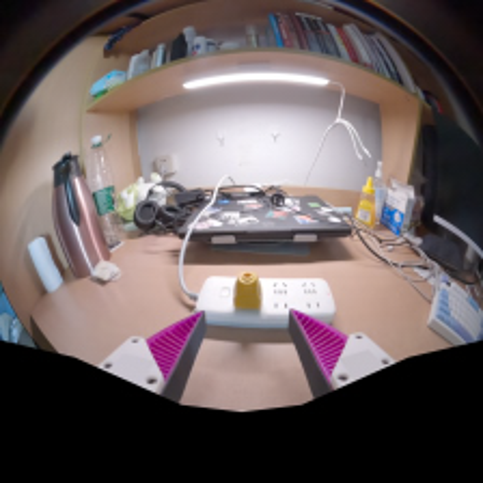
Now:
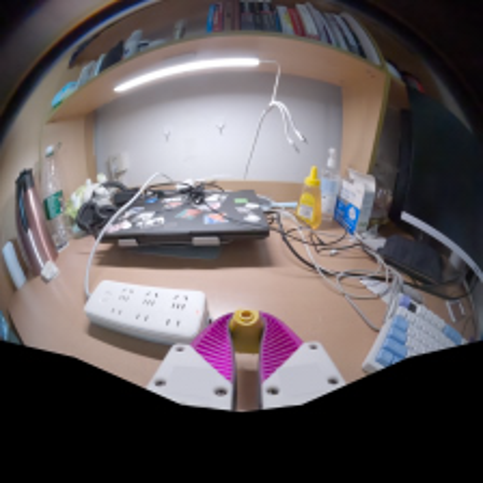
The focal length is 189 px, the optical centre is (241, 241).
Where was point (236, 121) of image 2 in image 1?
[289, 131]
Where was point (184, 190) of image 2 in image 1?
[254, 193]
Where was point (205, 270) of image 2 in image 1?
[304, 264]
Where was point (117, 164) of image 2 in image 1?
[166, 166]
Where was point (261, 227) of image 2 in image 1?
[348, 227]
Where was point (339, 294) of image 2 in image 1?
[403, 278]
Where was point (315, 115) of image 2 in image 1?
[356, 128]
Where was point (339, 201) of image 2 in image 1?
[385, 207]
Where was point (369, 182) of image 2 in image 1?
[409, 191]
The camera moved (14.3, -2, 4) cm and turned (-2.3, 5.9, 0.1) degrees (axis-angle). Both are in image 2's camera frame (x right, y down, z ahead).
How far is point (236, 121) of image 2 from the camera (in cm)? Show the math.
In image 1: (289, 131)
Lens distortion: too large to triangulate
Depth by eye: about 60.4 cm
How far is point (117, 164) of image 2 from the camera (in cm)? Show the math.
In image 1: (166, 166)
Lens distortion: too large to triangulate
Depth by eye: about 63.9 cm
